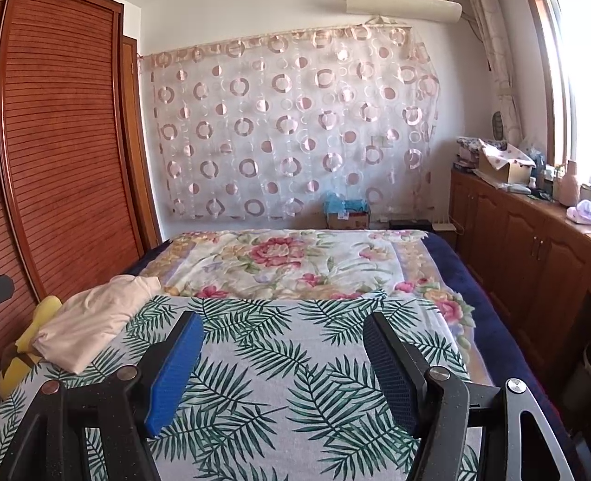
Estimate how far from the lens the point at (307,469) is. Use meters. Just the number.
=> 0.22
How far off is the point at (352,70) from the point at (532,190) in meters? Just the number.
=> 1.38
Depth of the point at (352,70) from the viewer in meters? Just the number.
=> 1.73
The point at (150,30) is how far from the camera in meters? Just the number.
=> 1.65
